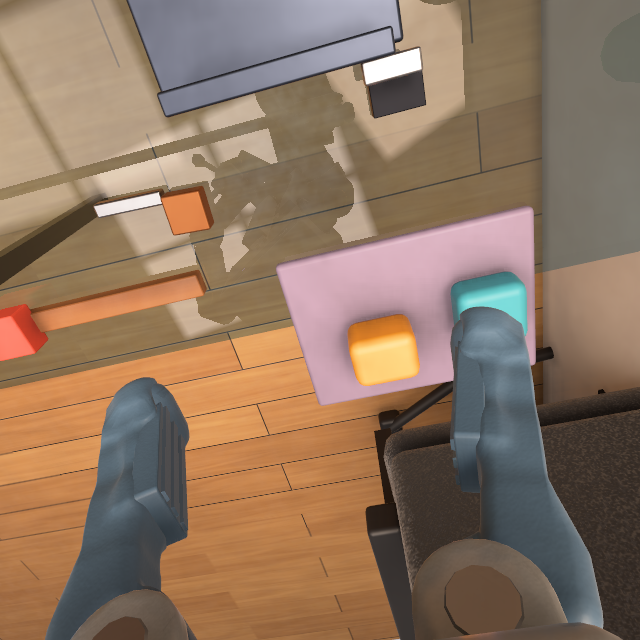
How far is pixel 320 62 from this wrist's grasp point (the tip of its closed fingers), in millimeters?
230

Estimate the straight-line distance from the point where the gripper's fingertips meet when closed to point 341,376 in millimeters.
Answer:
352

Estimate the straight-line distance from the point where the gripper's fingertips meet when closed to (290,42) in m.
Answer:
0.288

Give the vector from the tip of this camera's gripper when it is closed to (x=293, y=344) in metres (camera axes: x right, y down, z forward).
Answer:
(-0.077, 0.058, 1.235)

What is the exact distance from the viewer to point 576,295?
1.068 meters

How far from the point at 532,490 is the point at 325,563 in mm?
2075

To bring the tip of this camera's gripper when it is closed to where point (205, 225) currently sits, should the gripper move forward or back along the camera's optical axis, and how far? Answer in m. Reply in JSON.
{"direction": "forward", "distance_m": 0.262}

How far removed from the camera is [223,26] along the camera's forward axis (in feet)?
1.032

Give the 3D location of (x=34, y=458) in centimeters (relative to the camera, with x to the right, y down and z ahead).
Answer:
(-99.8, 48.4, 159.0)

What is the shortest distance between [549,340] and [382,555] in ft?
2.711

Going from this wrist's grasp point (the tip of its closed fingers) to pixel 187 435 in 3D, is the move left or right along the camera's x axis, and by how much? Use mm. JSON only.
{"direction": "left", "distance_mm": 34}

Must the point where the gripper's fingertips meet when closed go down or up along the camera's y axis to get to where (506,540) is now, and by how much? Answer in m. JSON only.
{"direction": "down", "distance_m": 0.016}

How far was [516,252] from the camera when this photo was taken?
40.4cm

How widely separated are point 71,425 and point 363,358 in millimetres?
1445

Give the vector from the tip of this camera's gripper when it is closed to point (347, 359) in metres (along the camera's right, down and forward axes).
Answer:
(0.030, 0.025, 0.338)

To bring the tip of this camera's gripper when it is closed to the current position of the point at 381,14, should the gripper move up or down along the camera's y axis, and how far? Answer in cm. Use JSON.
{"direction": "up", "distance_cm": 22.4}

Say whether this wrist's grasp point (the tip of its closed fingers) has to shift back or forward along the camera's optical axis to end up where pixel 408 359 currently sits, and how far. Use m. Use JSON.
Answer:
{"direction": "forward", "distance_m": 0.280}

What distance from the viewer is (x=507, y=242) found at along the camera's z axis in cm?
39.9

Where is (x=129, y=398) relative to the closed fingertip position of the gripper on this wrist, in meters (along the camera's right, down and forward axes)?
(-0.045, 0.004, -0.011)

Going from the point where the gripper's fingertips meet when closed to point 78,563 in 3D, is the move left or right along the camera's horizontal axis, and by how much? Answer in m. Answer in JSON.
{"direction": "left", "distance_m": 0.040}
